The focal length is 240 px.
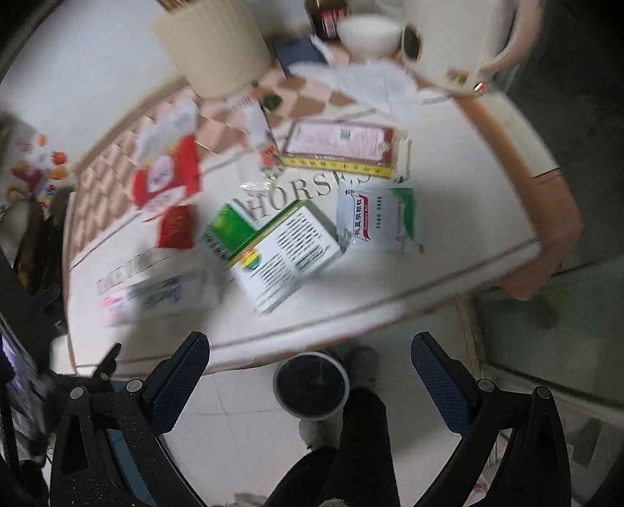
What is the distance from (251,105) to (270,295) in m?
0.293

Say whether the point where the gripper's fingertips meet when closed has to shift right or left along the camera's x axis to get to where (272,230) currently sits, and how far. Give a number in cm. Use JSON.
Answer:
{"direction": "left", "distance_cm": 4.0}

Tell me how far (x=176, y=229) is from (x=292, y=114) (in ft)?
0.731

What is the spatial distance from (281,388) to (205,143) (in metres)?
0.771

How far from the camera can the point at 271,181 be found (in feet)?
0.882

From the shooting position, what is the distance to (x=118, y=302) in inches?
10.26

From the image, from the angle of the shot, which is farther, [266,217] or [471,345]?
[471,345]

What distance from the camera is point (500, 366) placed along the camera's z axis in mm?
676

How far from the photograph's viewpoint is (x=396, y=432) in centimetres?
84.6

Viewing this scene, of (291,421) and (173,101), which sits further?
(291,421)

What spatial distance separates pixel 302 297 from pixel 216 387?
3.687 feet

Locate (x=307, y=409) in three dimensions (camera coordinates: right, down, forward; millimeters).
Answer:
(-7, 518, 760)

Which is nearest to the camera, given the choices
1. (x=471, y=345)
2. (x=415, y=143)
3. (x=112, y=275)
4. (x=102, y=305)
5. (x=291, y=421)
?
(x=415, y=143)

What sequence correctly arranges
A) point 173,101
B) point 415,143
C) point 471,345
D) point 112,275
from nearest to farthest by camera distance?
point 415,143 < point 112,275 < point 173,101 < point 471,345

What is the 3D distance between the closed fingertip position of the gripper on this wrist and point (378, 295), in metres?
0.111

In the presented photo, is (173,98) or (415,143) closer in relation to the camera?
(415,143)

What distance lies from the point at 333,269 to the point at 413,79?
12.20 inches

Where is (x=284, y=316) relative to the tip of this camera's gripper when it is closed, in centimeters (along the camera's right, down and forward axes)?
(-2.6, 1.4, 10.7)

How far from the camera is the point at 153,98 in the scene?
0.379m

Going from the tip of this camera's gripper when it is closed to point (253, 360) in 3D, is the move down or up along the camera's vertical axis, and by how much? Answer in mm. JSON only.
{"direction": "down", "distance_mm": 65}

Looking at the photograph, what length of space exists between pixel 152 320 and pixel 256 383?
890 millimetres

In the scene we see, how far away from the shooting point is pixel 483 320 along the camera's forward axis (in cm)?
81.2

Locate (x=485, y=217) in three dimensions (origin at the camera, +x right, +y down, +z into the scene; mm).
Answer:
(190, -51, 208)

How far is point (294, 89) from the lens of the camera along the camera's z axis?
0.298 m

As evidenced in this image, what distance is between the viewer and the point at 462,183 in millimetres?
219

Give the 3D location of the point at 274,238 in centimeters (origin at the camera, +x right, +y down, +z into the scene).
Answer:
(-3.7, -2.8, 25.2)

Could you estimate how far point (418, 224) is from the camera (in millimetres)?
223
